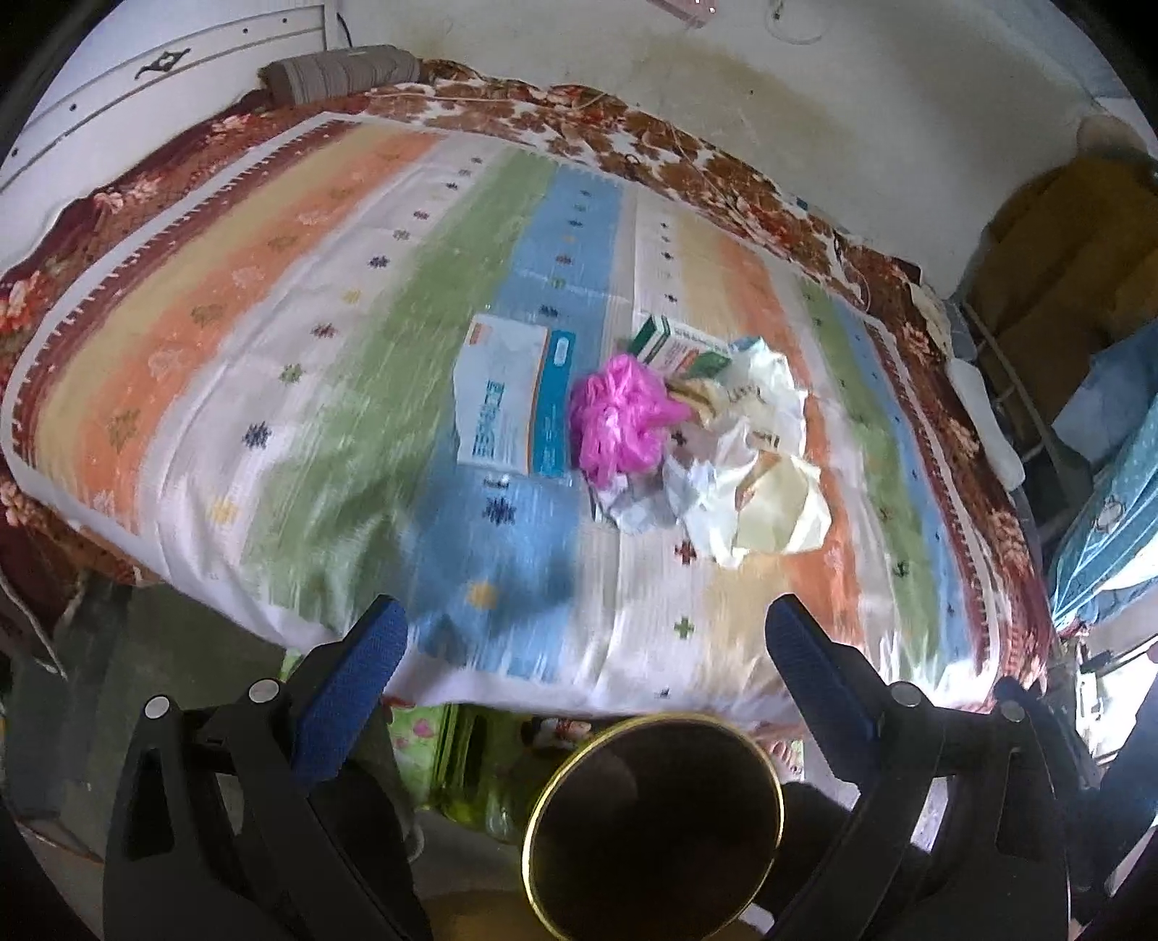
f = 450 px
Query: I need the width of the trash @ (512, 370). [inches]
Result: 3.7 inches
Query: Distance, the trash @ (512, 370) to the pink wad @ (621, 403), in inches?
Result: 4.3 inches
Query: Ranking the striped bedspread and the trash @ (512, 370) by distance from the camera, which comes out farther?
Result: the trash
